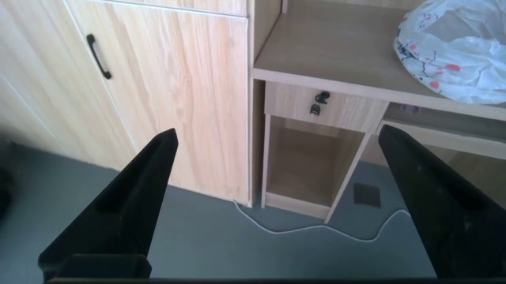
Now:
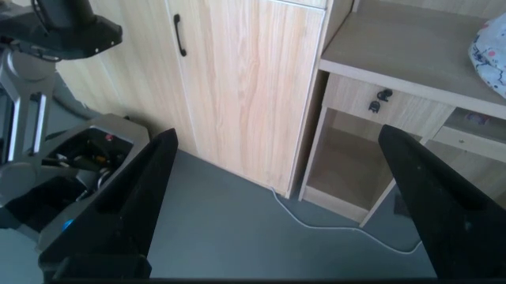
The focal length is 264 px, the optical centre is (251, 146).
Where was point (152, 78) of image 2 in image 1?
[80, 105]
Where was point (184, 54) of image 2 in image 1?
[109, 77]
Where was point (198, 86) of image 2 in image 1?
[132, 108]
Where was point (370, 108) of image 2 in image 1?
[311, 111]
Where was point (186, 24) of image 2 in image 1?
[103, 44]
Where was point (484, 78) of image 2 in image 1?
[410, 71]
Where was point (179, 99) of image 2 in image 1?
[115, 124]
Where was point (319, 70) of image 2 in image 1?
[255, 79]
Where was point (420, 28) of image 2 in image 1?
[348, 24]
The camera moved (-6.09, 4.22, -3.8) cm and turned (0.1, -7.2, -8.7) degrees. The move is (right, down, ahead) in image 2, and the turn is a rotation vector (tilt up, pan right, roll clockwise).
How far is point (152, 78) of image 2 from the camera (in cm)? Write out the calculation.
Match in image 1: (80, 105)
Lens distortion: small
With the camera's turn undone = (80, 105) rotated by (-0.1, 7.2, 8.7) degrees = (131, 87)
Shift in x = 131 - 152 = -21 px
Pixels from centre = 131 - 251 = -120 px
Depth = (focal length * move right - pixels from centre * move ahead) / shift = (264 * (-6.09) - (-120) * (-3.8)) / (-21) = (-1607.76 - 456) / (-21) = -2063.76 / (-21) = 98.3 cm
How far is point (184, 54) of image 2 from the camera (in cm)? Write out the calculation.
Match in image 1: (109, 77)
Lens distortion: small
With the camera's turn undone = (109, 77) rotated by (-0.1, 7.2, 8.7) degrees = (160, 64)
Shift in x = 160 - 184 = -24 px
Pixels from centre = 160 - 251 = -91 px
Depth = (focal length * move right - pixels from centre * move ahead) / shift = (264 * (-6.09) - (-91) * (-3.8)) / (-24) = (-1607.76 - 345.8) / (-24) = -1953.56 / (-24) = 81.4 cm
